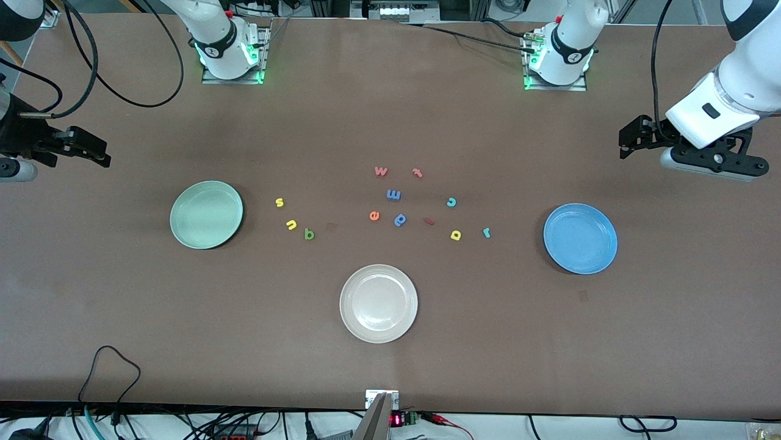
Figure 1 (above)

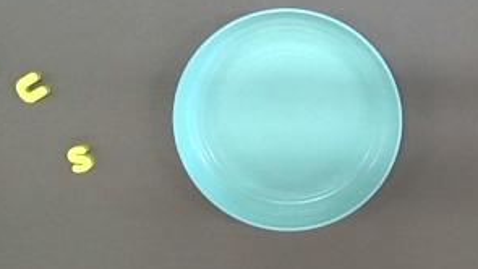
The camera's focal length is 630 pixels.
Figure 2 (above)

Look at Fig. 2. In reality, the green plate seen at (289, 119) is 19.9 centimeters wide.
